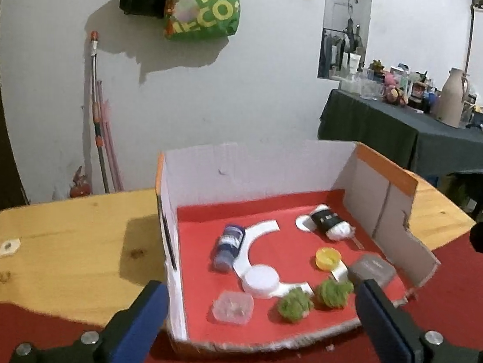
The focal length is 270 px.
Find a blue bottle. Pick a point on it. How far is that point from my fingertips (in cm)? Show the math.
Where the fingertips would meet: pixel (260, 280), depth ≈ 13.1 cm
Blue bottle: pixel (230, 246), depth ≈ 31.2 cm
Ahead = object depth − fingertip depth = 31.2 − 13.1 = 18.1 cm
Right of the fingertips ≈ -3.6 cm
Down from the fingertips ≈ 0.7 cm
Total distance = √(ahead² + right² + down²) = √(18.1² + (-3.6)² + 0.7²) = 18.5 cm
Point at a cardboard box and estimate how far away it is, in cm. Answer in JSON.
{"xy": [269, 165], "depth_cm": 37.5}
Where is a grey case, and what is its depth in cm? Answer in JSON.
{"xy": [372, 271], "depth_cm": 28.4}
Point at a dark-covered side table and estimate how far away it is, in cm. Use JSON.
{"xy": [412, 131], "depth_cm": 88.0}
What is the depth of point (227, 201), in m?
0.383
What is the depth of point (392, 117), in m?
0.985
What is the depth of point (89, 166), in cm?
137.4
